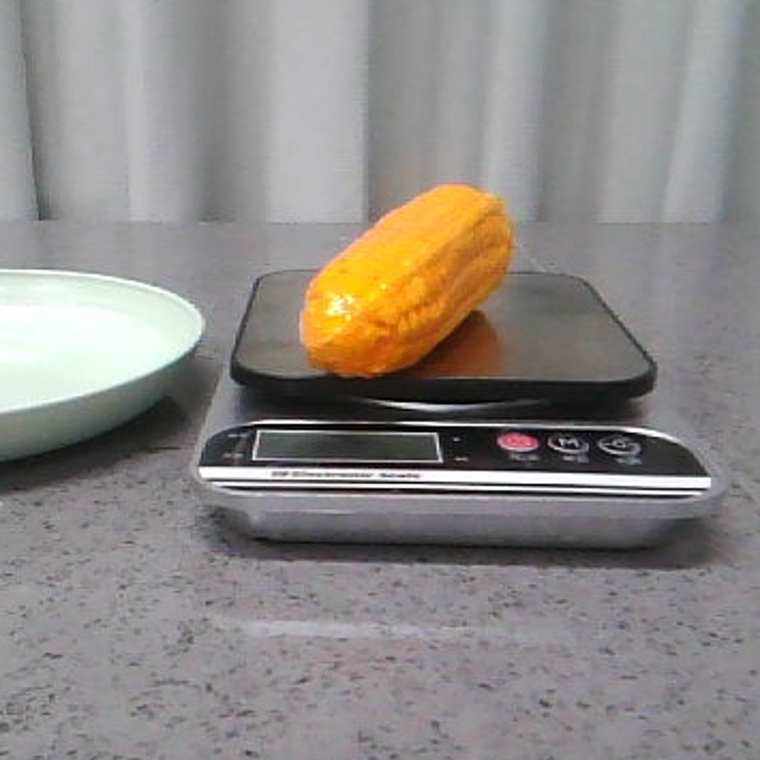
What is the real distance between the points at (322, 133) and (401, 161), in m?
0.107
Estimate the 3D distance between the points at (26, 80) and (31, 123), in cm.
3.0
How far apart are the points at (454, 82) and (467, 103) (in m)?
0.020
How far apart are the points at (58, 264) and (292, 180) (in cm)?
19.9
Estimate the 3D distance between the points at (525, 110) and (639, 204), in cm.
13.6
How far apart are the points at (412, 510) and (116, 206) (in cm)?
59.5
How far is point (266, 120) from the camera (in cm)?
76.7
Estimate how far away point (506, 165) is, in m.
0.748
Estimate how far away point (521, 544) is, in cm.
28.8
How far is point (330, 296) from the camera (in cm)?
30.0
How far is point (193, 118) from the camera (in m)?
0.773
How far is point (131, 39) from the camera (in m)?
0.719
